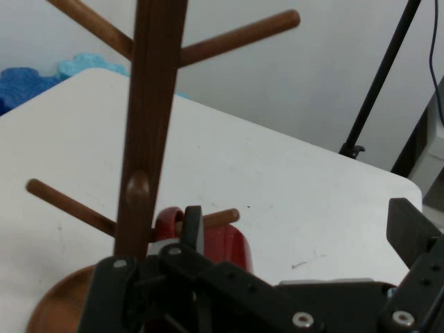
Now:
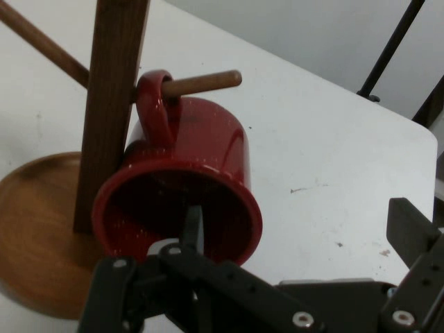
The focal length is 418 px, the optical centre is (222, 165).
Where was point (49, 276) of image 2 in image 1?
out of view
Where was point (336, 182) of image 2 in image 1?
[332, 251]
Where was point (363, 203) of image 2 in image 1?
[359, 268]
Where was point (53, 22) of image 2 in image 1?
[60, 129]
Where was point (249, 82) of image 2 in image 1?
[242, 160]
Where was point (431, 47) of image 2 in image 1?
[405, 91]
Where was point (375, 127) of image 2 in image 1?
[361, 187]
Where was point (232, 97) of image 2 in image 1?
[228, 177]
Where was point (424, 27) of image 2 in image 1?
[395, 75]
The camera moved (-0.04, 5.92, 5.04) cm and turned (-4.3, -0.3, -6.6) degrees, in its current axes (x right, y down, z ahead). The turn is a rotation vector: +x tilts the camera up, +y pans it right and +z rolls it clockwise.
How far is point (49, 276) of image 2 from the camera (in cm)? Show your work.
Match in image 1: out of view, so can't triangulate
Estimated depth ≈ 27.3 cm
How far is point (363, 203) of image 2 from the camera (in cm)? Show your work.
Match in image 1: (359, 268)
Lens distortion: small
With the camera's turn undone = (359, 268) rotated by (4.3, 0.3, 6.6) degrees = (348, 250)
Disparity in y = 250 − 203 = 47 px
Pixels from centre = 250 − 165 = 85 px
Depth = (focal length × move down − pixels from centre × move ahead) / disparity = (418 × 5.92 − 85 × 5.04) / 47 = (2474.56 − 428.4) / 47 = 2046.16 / 47 = 43.5 cm
